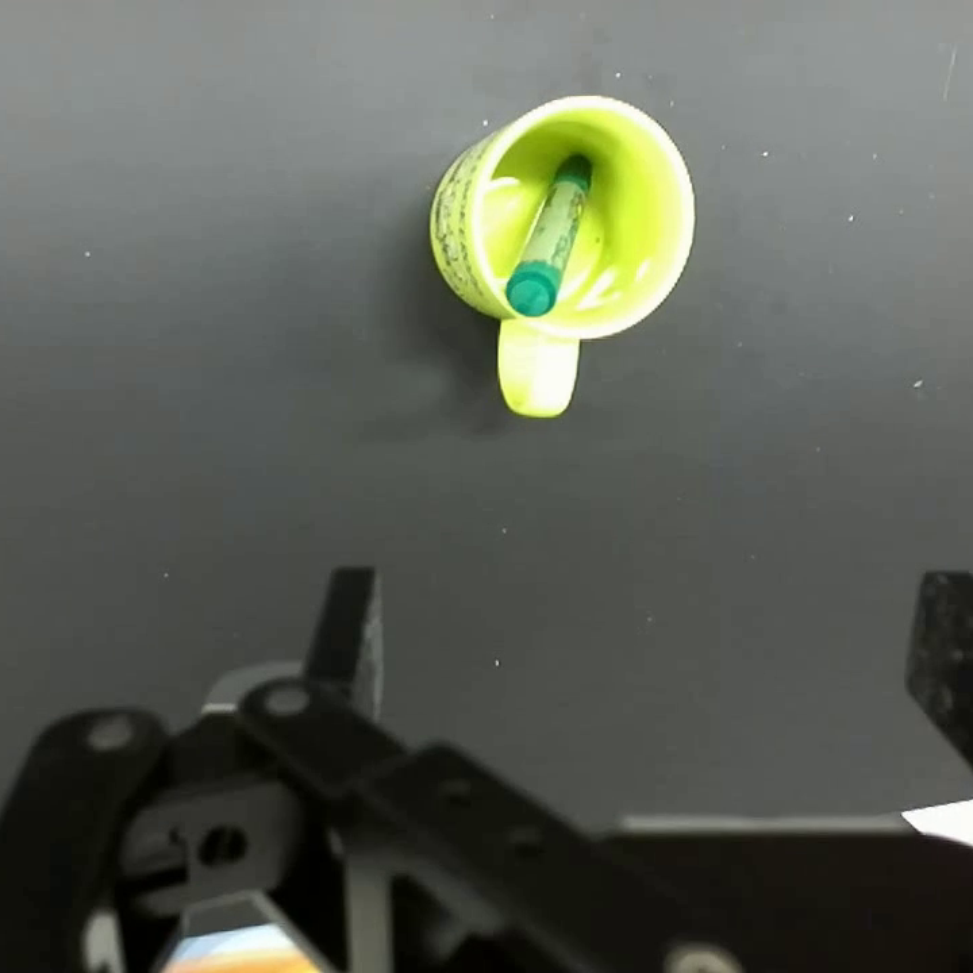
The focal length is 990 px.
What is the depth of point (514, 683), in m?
0.509
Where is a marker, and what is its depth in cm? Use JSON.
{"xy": [535, 281], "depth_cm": 35.1}
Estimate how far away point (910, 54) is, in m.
0.479
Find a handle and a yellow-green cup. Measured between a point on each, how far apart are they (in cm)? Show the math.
Handle: at (553, 366), depth ~ 39.2 cm
Yellow-green cup: at (638, 220), depth ~ 41.4 cm
Difference in the image plane ~ 7.4 cm
Depth difference = 41.4 - 39.2 = 2.2 cm
Straight-line distance = sqrt(difference in the image plane**2 + depth difference**2) = sqrt(7.4**2 + 2.2**2) = 7.7 cm
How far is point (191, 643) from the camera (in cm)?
46.7
